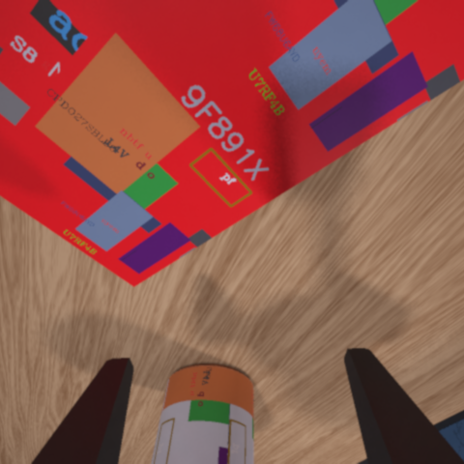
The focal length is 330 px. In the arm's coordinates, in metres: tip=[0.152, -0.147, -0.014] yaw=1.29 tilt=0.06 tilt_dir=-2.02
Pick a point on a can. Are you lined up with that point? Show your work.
Can: at (206, 418)
Going straight down, the gripper lands at: (244, 216)
Gap right in the picture ≈ -0.027 m
Gap up in the picture ≈ -0.144 m
Picture right, in the arm's axes = (cos(yaw), sin(yaw)) = (cos(1.29), sin(1.29)) = (0.277, 0.961)
Picture up, in the arm's axes = (-sin(yaw), cos(yaw)) = (-0.961, 0.277)
Move = gap right × picture right + gap up × picture up = -0.027 × (0.277, 0.961) + (-0.144) × (-0.961, 0.277) = (0.131, -0.066) m
New position = tip + move = (0.152, -0.147) + (0.131, -0.066) = (0.283, -0.213) m
Length of the move = √(0.131² + (-0.066)²) = 0.147 m
Lined up (within 0.02 m)? 0.147 ≥ 0.02, so no
